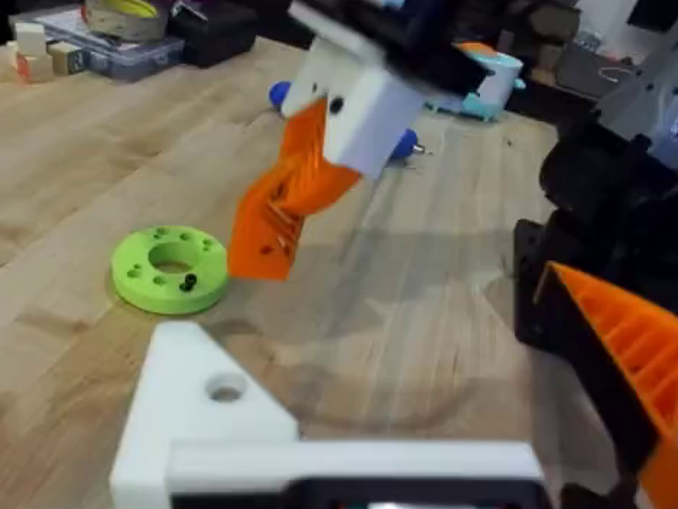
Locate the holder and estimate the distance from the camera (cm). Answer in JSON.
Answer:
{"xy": [200, 407], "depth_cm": 12.4}

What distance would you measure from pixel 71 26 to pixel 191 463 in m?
0.746

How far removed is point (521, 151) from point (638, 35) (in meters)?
1.839

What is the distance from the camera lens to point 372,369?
0.376m

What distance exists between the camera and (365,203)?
56.3 centimetres

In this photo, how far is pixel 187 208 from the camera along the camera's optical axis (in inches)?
18.75

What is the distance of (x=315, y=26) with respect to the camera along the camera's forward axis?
0.281 metres

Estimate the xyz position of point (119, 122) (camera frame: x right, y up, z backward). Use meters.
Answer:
(-0.248, 0.149, -0.578)

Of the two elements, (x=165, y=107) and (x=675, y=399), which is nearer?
(x=675, y=399)

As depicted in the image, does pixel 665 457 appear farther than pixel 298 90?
No

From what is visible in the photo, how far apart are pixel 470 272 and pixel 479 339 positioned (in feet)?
0.295

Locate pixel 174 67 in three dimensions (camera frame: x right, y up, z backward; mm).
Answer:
(-237, 269, -743)

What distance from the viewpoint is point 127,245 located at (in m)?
0.387

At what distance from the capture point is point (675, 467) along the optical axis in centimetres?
13.3

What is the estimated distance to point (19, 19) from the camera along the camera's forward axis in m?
0.662

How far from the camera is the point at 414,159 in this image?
2.229 ft

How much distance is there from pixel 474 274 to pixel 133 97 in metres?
0.456

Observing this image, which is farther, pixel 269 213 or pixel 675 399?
pixel 269 213
